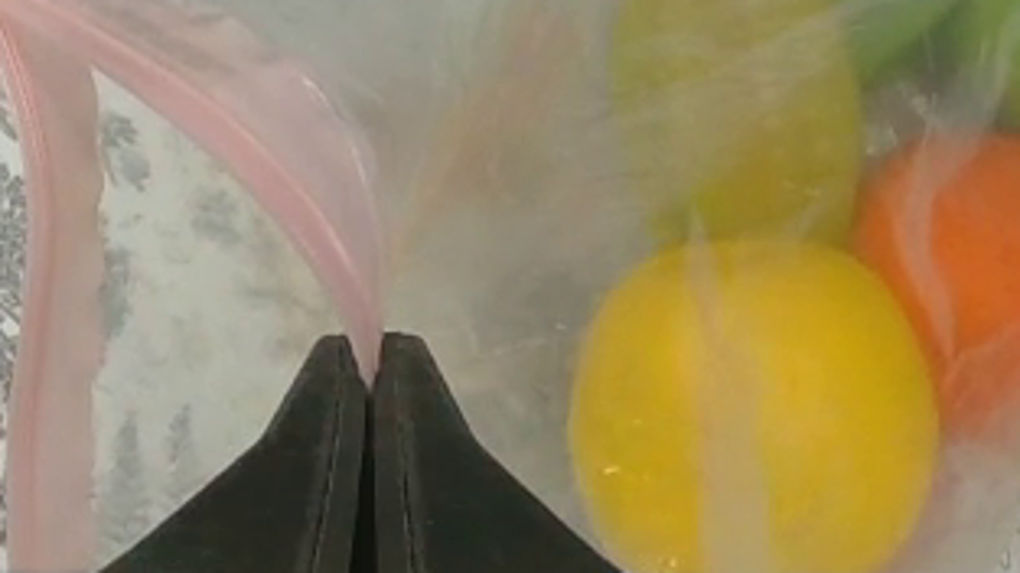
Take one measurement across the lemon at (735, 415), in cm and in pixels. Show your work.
Real span ≈ 7.8 cm
Edge pixels: (571, 415), (936, 415)
Apparent span = 936 - 571 = 365 px
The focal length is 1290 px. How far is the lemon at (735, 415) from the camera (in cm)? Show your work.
Distance = focal length · real span / apparent span = 1290 · 7.8 / 365 = 27.6 cm
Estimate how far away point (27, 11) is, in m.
0.177
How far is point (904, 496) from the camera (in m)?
0.270
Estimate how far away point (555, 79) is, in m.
0.384
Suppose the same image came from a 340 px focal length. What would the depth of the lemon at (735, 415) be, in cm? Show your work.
Distance = focal length · real span / apparent span = 340 · 7.8 / 365 = 7.3 cm
